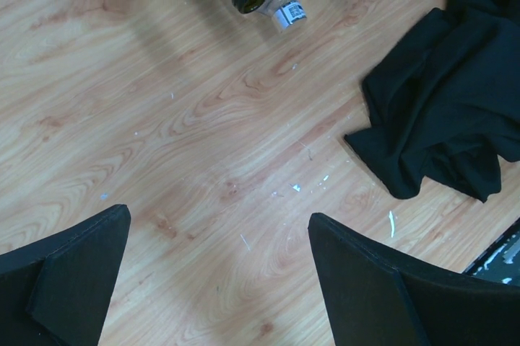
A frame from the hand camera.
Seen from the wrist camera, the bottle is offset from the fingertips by 0.07 meters right.
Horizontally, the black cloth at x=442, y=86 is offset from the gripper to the right.
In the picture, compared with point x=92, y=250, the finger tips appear higher.
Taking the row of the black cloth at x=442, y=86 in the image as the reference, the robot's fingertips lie below it.
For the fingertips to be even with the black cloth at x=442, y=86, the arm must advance 0.24 meters.
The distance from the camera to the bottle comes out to 0.32 meters.
